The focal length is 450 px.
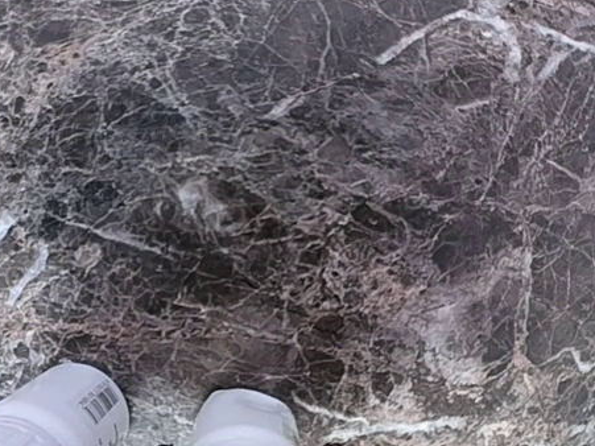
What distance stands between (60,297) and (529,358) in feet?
0.511

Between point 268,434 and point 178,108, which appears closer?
point 268,434

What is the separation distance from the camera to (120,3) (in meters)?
0.125

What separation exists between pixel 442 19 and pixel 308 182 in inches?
2.93

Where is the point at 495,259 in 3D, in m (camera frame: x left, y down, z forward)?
(-0.065, 0.011, 0.138)

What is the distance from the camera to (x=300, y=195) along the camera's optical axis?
13.1 cm

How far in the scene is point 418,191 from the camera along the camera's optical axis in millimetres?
135

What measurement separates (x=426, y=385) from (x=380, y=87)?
0.094 metres

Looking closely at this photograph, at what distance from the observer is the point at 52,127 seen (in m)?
0.122

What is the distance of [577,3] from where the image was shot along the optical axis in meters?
0.147

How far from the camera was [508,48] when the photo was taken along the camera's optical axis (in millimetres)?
141

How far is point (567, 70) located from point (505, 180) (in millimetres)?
55

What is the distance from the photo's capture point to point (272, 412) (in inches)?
4.47

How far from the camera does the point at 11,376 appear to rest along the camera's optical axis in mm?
118

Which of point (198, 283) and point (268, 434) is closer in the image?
point (268, 434)

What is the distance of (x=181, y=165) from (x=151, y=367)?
60 mm

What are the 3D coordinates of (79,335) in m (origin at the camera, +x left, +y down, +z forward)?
(0.065, 0.034, 0.122)

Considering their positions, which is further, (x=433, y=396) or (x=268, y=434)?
(x=433, y=396)

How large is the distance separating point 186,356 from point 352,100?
0.091 metres

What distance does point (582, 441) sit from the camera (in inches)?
5.61

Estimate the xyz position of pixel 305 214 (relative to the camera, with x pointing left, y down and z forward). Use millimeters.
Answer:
(-2, -2, 131)
